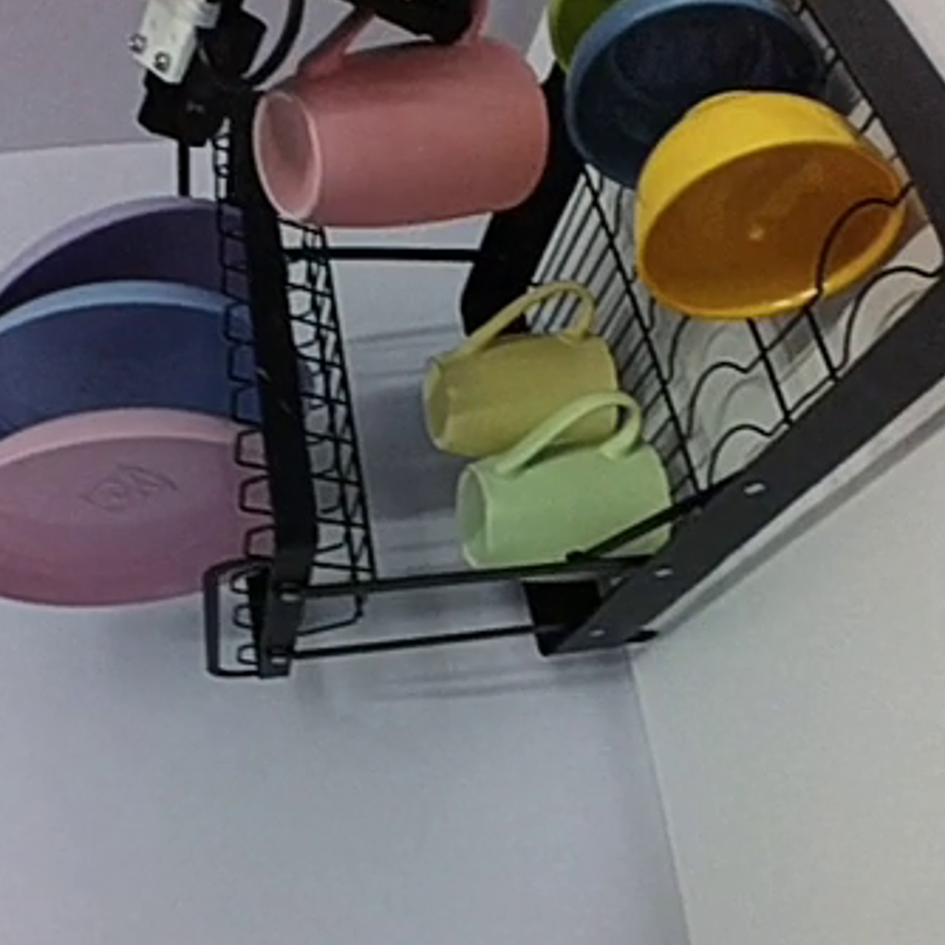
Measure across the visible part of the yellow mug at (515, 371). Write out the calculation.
Physical size ≈ 10.9 cm
Opposite edges: (428, 419), (589, 331)
Apparent size = √((589 − 428)² + (419 − 331)²) = 183 px
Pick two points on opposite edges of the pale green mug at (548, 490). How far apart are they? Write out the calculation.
Physical size ≈ 11.0 cm
Opposite edges: (463, 533), (643, 443)
Apparent size = √((643 − 463)² + (533 − 443)²) = 201 px
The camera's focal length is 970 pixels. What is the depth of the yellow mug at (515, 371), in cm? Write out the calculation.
Depth = focal length × physical size / apparent size = 970 × 10.9 / 183 = 57.8 cm
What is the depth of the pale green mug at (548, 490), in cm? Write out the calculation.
Depth = focal length × physical size / apparent size = 970 × 11.0 / 201 = 53.1 cm
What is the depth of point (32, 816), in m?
0.558
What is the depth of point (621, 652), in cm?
67.5
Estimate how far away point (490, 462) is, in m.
0.518
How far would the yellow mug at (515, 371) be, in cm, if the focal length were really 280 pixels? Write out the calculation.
Depth = focal length × physical size / apparent size = 280 × 10.9 / 183 = 16.7 cm
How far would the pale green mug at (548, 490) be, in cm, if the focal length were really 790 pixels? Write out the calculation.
Depth = focal length × physical size / apparent size = 790 × 11.0 / 201 = 43.2 cm
